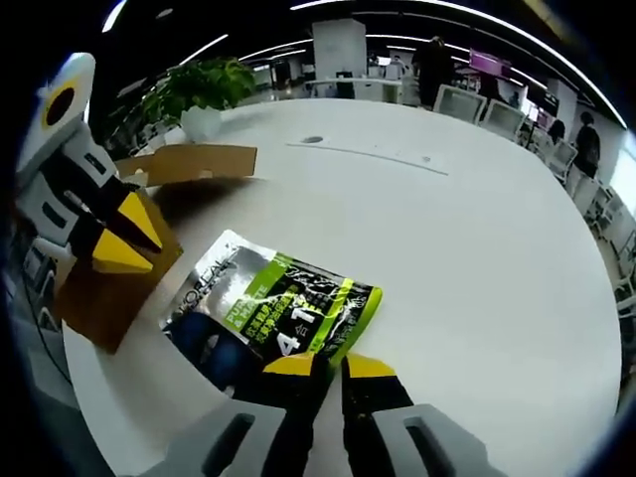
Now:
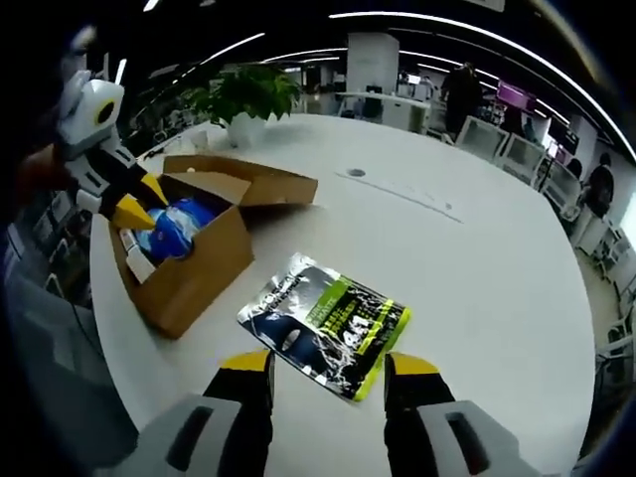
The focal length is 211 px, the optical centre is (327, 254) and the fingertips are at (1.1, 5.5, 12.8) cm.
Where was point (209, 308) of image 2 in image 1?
[138, 315]
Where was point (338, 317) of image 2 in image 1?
[269, 313]
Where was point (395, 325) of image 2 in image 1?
[357, 317]
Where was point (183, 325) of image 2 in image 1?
[115, 338]
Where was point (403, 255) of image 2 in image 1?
[369, 217]
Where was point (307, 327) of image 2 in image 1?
[228, 330]
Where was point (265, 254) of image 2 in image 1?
[195, 244]
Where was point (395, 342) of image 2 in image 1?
[359, 336]
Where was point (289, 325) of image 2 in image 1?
[208, 329]
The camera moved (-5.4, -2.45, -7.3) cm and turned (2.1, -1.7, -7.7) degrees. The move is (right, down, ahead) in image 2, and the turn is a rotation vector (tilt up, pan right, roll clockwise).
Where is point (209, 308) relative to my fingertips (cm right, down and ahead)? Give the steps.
In image 1: (138, 315)
Lens distortion: too large to triangulate
Depth ≈ 22.1 cm
Right of the camera ≈ -14.3 cm
Down from the camera ≈ 6.5 cm
Offset = (right, down, depth) - fingertips = (-14.3, 6.5, 22.1) - (1.1, 5.5, 12.8) = (-15.4, 1.0, 9.3) cm
Between the fingers? no
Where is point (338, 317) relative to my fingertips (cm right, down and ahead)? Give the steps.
In image 1: (269, 313)
Lens distortion: small
Corrected for the turn = (269, 313) rotated by (-2.1, 1.7, 7.7) degrees = (267, 313)
Disparity in x = 267 - 338 = -71 px
Pixels from centre = 267 - 327 = -60 px
Depth = (focal length * move right - pixels from centre * move ahead) / disparity = (211 * (-5.4) - (-60) * (-7.3)) / (-71) = (-1139.4 - 438) / (-71) = -1577.4 / (-71) = 22.2 cm
Right of the camera ≈ 1.2 cm
Down from the camera ≈ 6.9 cm
Offset = (right, down, depth) - fingertips = (1.2, 6.9, 22.2) - (1.1, 5.5, 12.8) = (0.1, 1.4, 9.4) cm
Between the fingers? no
